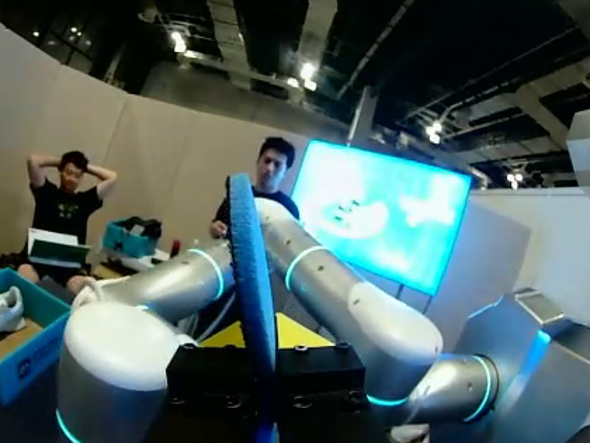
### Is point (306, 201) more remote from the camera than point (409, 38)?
no

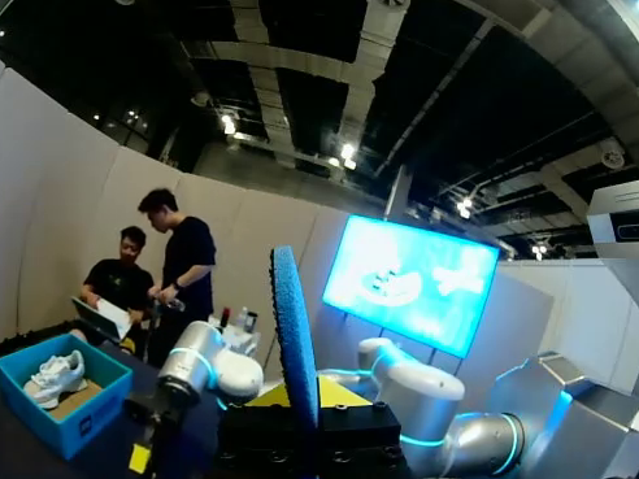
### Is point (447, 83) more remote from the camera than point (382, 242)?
yes

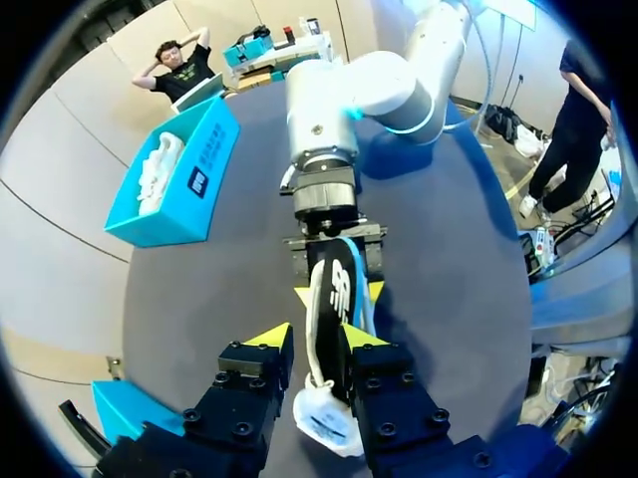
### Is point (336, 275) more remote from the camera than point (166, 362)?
no

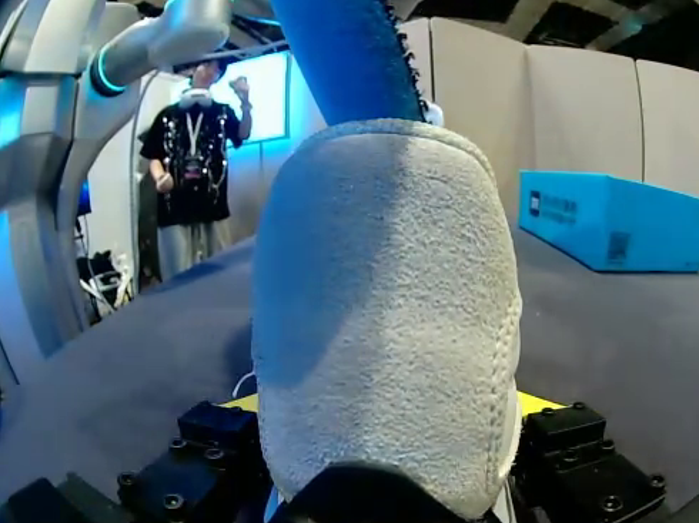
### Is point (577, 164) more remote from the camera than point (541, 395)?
yes

